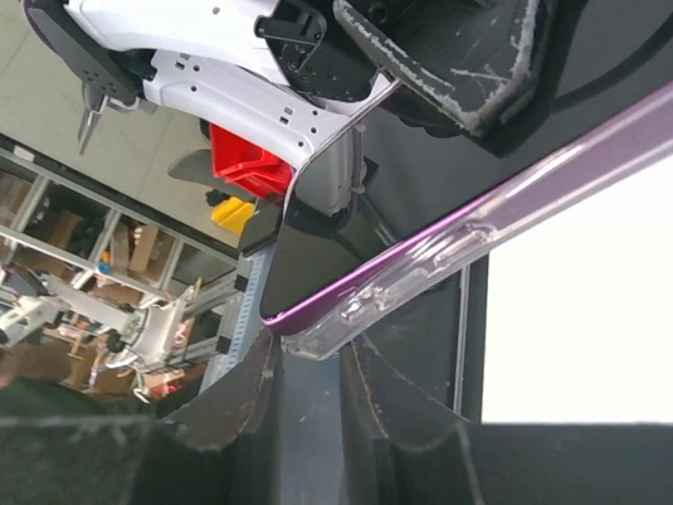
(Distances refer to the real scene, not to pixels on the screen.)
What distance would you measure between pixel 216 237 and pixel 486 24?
9.273ft

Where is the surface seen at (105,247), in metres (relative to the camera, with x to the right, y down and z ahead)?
(-1.217, -0.026, 2.538)

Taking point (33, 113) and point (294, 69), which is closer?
point (294, 69)

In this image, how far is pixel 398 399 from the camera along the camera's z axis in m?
0.086

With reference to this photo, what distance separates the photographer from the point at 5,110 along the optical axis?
231.2 cm

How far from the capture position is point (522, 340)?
0.410 m

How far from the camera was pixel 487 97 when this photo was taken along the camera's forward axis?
0.093 meters

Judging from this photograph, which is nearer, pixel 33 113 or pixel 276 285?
pixel 276 285

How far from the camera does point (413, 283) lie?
0.331 ft

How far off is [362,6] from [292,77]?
0.164 m

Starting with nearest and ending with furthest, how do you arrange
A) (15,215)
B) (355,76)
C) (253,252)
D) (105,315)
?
1. (355,76)
2. (253,252)
3. (105,315)
4. (15,215)

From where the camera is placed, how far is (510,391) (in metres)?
0.398

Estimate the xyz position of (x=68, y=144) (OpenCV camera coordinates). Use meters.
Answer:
(-1.355, -0.546, 2.447)

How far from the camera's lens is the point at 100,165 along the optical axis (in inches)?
99.42

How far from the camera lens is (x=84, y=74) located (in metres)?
0.402

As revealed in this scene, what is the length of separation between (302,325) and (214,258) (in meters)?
2.909

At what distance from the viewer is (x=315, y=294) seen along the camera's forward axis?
0.381 ft

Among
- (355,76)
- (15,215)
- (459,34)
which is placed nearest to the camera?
(459,34)

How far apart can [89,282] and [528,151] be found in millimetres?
2851

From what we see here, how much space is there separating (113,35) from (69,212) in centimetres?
259.6

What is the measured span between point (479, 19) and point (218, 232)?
283.0 cm

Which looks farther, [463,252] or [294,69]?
[294,69]

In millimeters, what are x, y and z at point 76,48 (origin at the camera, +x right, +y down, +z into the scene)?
(-196, -153, 366)
